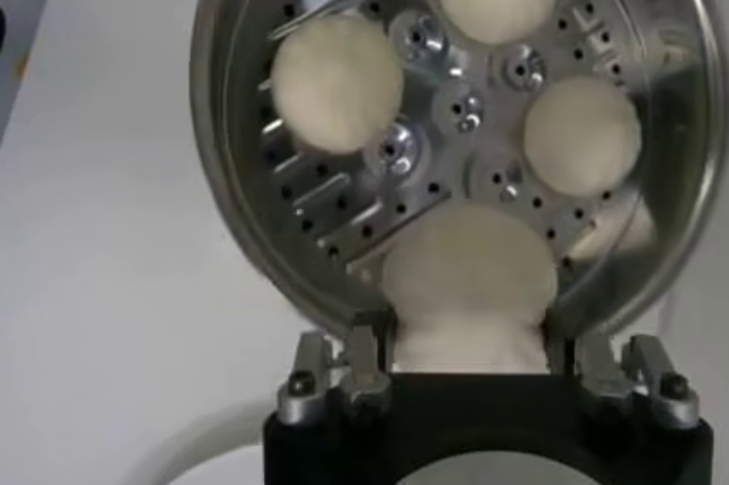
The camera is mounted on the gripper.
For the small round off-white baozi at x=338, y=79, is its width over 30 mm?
yes
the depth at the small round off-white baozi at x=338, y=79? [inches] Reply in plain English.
The small round off-white baozi at x=338, y=79 appears at a camera distance of 12.0 in.
